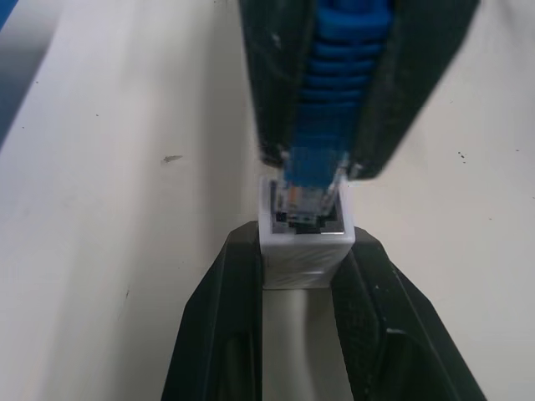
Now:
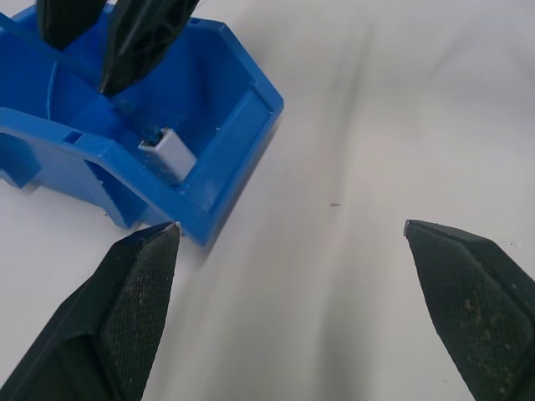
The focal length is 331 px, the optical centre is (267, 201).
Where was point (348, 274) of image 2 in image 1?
hidden
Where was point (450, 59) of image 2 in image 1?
out of view
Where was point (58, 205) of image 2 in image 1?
out of view
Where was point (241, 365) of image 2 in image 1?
out of view
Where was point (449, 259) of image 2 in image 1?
on the gripper
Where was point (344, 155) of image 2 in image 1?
[193, 58]
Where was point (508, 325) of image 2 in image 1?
on the gripper
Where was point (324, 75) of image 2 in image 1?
out of view
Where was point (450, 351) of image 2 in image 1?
on the gripper
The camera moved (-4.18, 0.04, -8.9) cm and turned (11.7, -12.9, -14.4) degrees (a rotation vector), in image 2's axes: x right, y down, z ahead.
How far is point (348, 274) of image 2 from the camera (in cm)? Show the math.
In image 1: hidden, so can't triangulate
Depth by eye: about 18.2 cm
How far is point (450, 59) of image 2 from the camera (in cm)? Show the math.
In image 1: out of view, so can't triangulate
Depth by eye: about 30.2 cm
